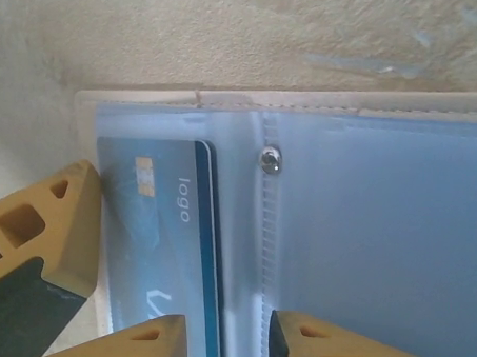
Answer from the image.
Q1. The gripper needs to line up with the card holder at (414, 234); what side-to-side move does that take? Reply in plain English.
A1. Close to 3.6 centimeters to the right.

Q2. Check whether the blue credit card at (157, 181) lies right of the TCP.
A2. no

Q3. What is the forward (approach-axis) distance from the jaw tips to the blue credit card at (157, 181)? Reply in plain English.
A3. 4.0 centimeters.

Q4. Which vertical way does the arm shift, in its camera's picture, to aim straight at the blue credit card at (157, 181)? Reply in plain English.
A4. Go up to aim at the blue credit card at (157, 181).

